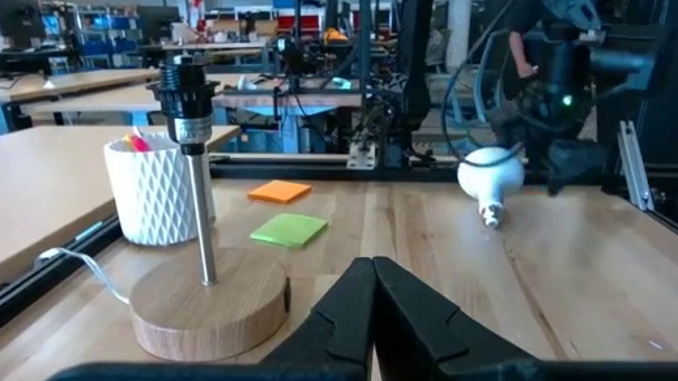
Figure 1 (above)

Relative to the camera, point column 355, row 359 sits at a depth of 57 mm.
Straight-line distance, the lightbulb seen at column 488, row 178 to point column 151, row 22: 4521 mm.
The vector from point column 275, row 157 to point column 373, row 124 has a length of 221 mm.
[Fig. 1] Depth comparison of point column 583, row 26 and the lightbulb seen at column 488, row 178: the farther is the lightbulb seen at column 488, row 178.
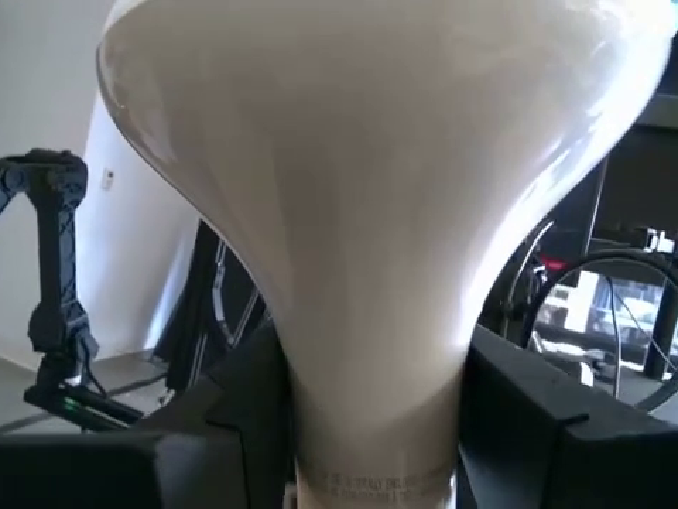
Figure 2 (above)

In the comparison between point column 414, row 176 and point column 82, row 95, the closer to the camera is point column 414, row 176.
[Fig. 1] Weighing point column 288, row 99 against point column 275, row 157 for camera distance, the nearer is point column 275, row 157.
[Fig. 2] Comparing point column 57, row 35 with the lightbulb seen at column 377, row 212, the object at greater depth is point column 57, row 35.
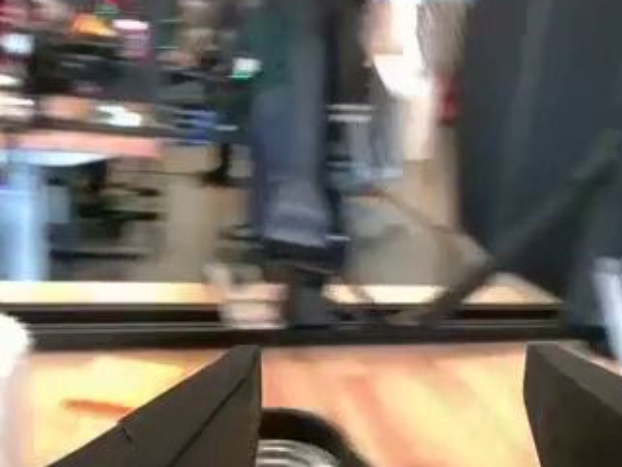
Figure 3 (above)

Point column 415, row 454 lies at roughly 508 mm from the camera.
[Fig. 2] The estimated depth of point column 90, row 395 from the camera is 718 mm.
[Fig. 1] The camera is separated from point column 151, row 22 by 4223 mm.
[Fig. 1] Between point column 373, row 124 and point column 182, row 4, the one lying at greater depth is point column 182, row 4.
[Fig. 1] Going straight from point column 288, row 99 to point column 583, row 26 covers 1804 mm.
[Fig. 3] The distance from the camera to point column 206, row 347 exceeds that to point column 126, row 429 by 576 mm.
